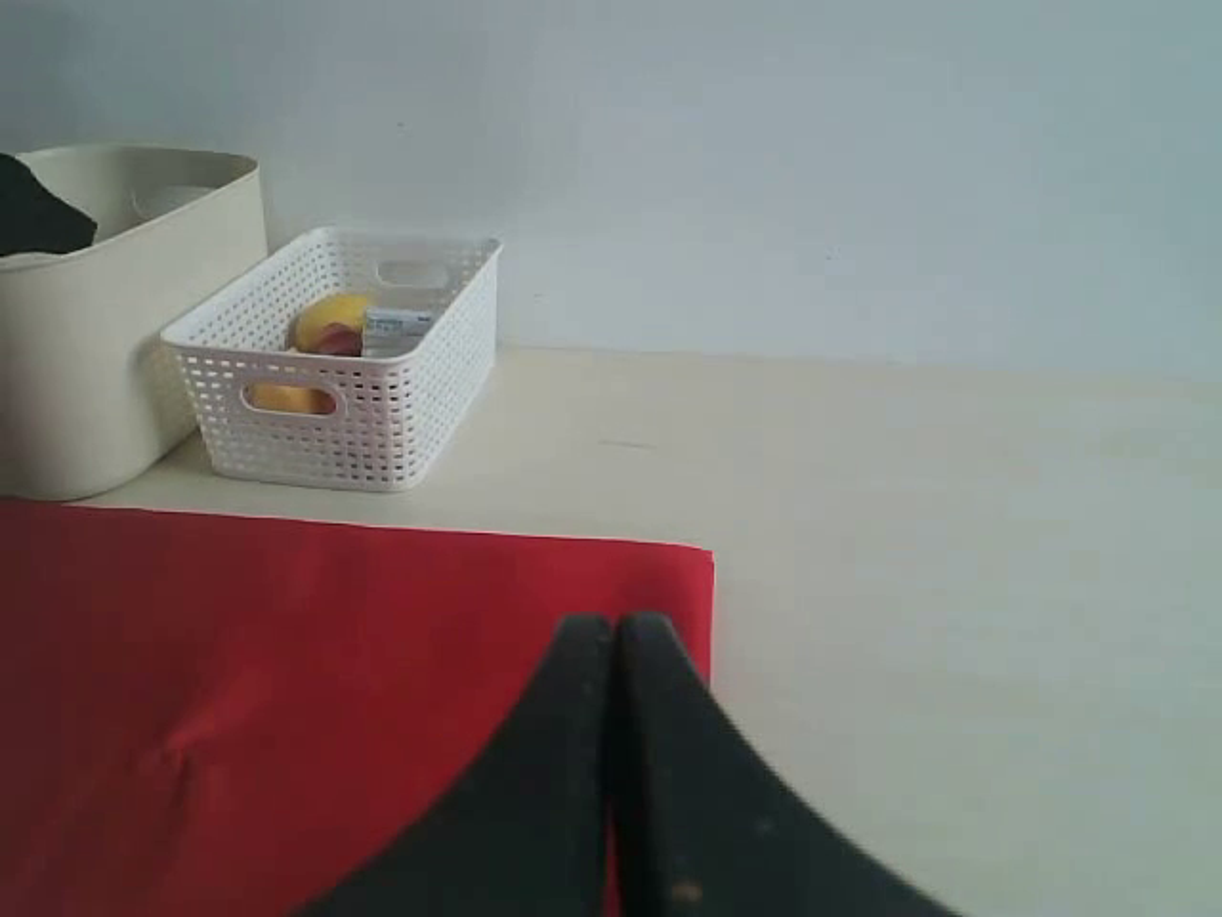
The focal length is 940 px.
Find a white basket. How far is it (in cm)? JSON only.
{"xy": [401, 405], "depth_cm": 51.6}
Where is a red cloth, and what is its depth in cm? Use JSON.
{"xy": [239, 698], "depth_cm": 39.7}
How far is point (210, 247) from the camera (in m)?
0.576
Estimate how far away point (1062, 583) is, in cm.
47.9
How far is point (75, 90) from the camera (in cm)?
66.7
